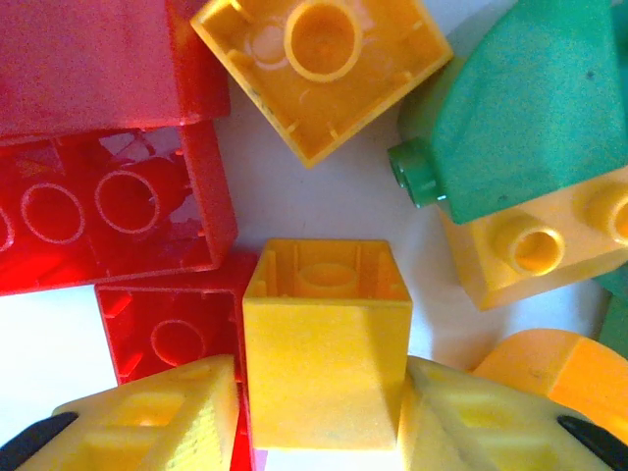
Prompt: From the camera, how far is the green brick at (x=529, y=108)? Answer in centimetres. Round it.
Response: Approximately 6 centimetres.

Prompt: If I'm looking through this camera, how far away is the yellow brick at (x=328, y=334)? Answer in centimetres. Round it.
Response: Approximately 7 centimetres.

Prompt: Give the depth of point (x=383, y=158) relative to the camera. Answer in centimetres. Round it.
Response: Approximately 9 centimetres.

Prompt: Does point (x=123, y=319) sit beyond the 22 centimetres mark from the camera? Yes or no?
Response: No.

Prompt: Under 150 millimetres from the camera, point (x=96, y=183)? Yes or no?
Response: Yes.

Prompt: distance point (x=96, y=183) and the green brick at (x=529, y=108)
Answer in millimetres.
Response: Approximately 82 millimetres.

